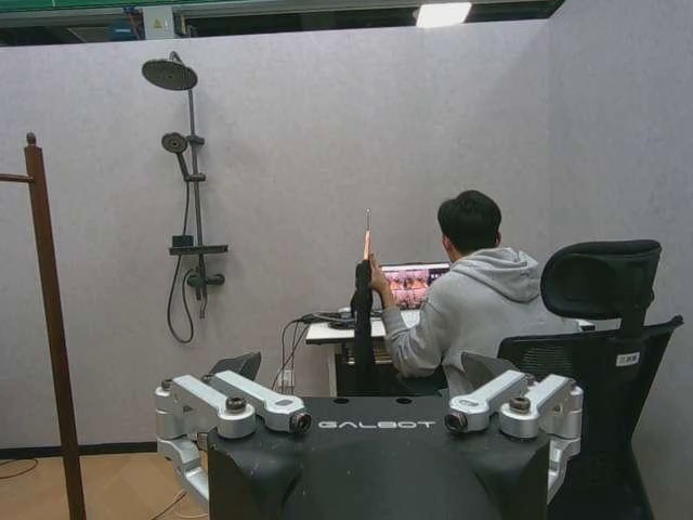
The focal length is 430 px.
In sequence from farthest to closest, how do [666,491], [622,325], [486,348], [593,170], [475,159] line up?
[475,159] > [593,170] > [666,491] > [486,348] > [622,325]

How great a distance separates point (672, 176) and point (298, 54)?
5.620 feet

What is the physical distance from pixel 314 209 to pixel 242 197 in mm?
386

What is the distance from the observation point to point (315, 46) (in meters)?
2.160

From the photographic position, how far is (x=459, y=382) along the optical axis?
1.190 meters

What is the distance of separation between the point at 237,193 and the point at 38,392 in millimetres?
1574

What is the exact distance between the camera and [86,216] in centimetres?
225.1

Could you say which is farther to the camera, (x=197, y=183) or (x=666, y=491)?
(x=197, y=183)

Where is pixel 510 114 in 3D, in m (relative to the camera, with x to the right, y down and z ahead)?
(0.865, -0.770, 2.179)

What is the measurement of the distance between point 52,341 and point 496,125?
2.171m

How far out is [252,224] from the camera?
7.366ft

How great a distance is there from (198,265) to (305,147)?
2.750ft

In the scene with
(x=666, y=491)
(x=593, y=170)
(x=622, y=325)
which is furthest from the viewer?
(x=593, y=170)

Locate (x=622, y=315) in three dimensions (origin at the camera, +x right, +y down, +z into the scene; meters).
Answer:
(0.555, 0.103, 0.840)

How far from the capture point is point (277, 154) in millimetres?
2212

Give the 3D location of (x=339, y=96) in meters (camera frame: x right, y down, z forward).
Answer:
(-0.015, -0.859, 2.183)

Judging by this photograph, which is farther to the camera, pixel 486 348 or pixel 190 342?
pixel 190 342

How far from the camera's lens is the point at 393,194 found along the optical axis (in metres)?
2.224

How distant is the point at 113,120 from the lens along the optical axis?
2.206m

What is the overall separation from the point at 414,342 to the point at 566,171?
1344mm

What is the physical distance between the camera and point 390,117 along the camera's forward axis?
2189mm

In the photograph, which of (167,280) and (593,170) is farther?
(167,280)

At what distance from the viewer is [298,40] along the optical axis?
2.121 m
